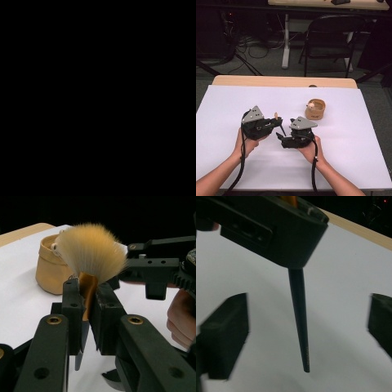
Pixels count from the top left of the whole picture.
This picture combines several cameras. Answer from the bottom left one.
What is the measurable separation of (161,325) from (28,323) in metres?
0.207

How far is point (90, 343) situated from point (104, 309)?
0.173 metres

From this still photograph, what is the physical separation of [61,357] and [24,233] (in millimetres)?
538

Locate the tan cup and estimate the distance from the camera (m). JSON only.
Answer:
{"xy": [48, 269], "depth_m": 0.270}

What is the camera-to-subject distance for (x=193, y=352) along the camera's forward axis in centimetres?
6.1

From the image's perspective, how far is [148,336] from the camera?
67 mm

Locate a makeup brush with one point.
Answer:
(91,251)

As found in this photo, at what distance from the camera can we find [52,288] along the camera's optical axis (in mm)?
286

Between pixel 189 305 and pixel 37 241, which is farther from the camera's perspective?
pixel 37 241

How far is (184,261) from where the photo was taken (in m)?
0.154

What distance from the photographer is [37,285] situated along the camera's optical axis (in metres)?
0.310

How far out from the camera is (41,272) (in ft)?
0.919

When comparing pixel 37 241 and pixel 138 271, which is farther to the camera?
pixel 37 241

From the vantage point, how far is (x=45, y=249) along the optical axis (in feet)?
0.840

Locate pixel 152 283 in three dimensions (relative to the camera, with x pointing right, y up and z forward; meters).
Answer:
(0.045, 0.009, 0.158)

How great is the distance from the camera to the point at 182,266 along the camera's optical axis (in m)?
0.149

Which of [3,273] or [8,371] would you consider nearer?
[8,371]

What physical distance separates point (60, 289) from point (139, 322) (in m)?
0.227

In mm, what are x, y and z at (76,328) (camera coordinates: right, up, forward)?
(-10, -16, 80)
